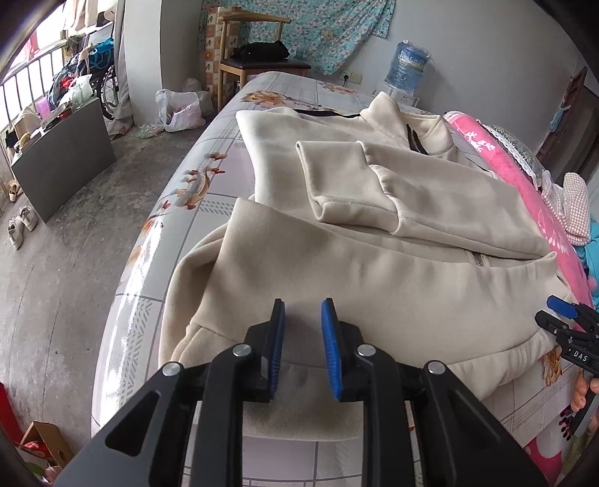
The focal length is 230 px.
how much further back is the point at <285, 132> compared to the point at <120, 318>
(Unit: cm) Tell me briefly.
11.4 cm.
Where along the depth axis is the point at <127, 364>, counting from the camera in cm? Tell me briefly.
Around 9.6 cm.
Give the depth of the point at <310, 401> relative to the camera. (Unit: cm) Tell me briefly.
9.2 cm.
Need depth of the point at <291, 90> from the camera. (Unit: cm) Tell me briefly.
Maybe 38.6 cm.
Depth estimate for the point at <434, 246>, please. (Unit: cm) Tell me briefly.
Approximately 17.2 cm.
Depth estimate for the point at <225, 423>, please. (Unit: cm) Tell me briefly.
Looks like 4.8 cm.
Please give distance of the point at <291, 90> from the point at <434, 246>. (Unit: cm) Tell me briefly.
~41.0 cm
